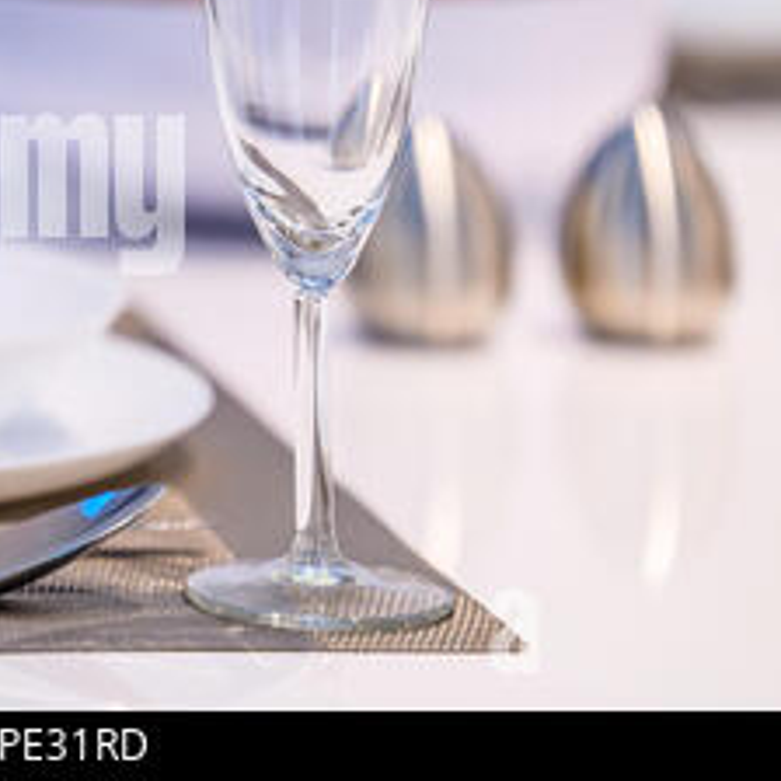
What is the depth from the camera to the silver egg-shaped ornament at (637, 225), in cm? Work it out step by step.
Edges: (647, 104), (647, 344)
Actual size across the line of sight ≈ 7.3 cm
Apparent size = 344 − 104 = 240 px
Focal length ≈ 4510 px
Depth = focal length × actual size / apparent size = 4510 × 7.3 / 240 = 137.2 cm
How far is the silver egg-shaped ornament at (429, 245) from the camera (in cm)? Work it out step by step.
Edges: (429, 115), (429, 346)
Actual size across the line of sight ≈ 7.0 cm
Apparent size = 346 − 115 = 231 px
Depth = focal length × actual size / apparent size = 4510 × 7.0 / 231 = 136.7 cm
